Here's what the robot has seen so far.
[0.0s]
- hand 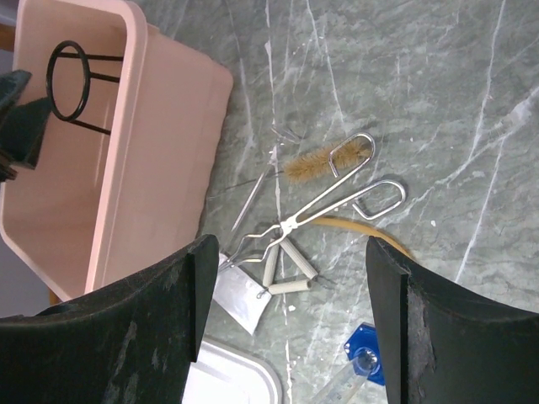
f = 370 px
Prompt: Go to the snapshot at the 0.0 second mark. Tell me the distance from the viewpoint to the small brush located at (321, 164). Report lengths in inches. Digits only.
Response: 13.5

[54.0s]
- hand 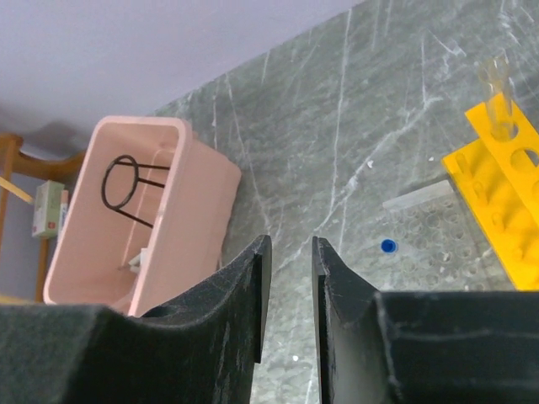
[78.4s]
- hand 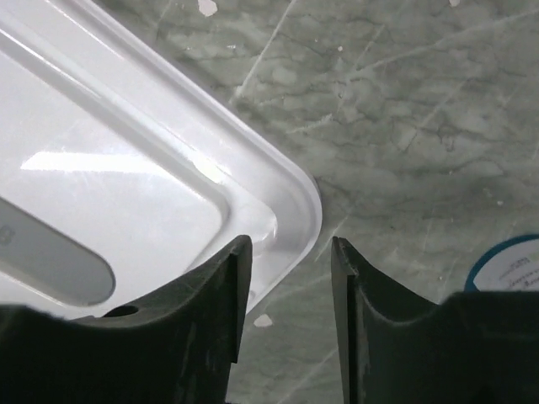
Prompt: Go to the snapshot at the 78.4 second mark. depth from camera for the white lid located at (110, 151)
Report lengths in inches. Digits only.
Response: 6.8

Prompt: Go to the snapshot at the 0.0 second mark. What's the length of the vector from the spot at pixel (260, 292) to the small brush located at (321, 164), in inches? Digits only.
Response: 6.5

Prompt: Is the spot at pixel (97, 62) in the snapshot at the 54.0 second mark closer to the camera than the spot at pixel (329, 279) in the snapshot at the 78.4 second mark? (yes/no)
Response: no

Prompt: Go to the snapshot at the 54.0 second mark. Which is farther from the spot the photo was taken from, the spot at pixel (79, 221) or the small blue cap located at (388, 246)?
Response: spot at pixel (79, 221)

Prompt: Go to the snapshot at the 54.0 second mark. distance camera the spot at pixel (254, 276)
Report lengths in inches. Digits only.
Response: 4.6

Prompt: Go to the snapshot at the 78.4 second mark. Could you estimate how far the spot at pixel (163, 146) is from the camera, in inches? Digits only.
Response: 6.7

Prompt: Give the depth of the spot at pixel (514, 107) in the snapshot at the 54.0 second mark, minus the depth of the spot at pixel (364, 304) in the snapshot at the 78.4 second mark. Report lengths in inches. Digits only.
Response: 8.7

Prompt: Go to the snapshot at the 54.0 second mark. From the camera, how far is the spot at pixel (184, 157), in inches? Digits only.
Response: 18.0

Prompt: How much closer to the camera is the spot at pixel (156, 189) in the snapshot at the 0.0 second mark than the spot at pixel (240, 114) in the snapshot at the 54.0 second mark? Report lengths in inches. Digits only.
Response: 9.7

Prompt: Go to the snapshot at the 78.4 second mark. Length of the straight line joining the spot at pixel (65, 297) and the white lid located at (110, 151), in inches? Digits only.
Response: 3.7

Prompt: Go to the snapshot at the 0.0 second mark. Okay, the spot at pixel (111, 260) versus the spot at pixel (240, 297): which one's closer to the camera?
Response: spot at pixel (111, 260)

